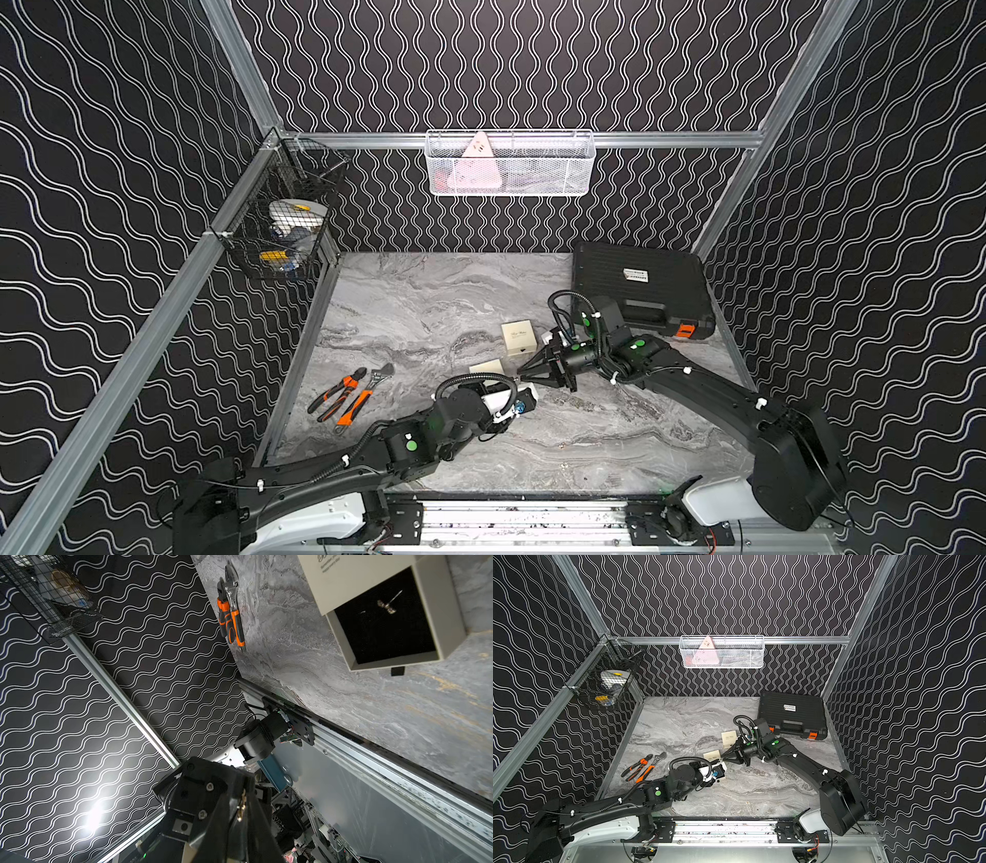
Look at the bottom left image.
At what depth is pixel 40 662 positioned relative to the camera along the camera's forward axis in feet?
1.526

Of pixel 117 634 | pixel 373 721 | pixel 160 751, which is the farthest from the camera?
pixel 160 751

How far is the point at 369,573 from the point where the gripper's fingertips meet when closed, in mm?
175

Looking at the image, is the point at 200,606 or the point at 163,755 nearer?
the point at 200,606

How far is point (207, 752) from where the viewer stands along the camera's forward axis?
773 mm

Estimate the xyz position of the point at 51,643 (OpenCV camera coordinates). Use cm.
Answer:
(-49.8, -15.2, 45.5)

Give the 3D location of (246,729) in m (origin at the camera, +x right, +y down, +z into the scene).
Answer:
(0.017, 0.055, 0.439)

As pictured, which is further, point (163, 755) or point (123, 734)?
point (163, 755)

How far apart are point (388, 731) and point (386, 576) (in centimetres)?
18.4

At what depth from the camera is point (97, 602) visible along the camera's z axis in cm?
48.3

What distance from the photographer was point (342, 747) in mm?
329

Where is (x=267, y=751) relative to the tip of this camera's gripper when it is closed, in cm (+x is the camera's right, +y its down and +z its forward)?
(7.0, 5.5, 33.2)

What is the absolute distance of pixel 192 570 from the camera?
0.549 m

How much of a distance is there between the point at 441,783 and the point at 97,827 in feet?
3.197

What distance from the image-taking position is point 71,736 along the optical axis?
54.3 cm

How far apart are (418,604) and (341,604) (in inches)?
2.05

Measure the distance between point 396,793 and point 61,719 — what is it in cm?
82.9

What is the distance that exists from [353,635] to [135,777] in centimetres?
78.4

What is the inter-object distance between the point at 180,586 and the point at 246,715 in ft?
1.712

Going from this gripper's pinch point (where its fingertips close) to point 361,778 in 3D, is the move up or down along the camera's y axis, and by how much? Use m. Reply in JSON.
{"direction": "down", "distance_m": 0.080}

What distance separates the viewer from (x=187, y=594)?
1.850ft

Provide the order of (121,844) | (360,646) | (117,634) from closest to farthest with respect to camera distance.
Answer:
1. (360,646)
2. (117,634)
3. (121,844)

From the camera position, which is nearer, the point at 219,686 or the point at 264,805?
the point at 264,805

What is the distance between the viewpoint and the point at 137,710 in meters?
0.588

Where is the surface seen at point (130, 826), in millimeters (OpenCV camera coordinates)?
(-451, 468, 715)

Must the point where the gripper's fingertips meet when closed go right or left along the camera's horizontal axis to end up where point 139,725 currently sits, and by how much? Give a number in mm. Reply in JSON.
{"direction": "left", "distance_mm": 341}

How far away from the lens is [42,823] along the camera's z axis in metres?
0.580
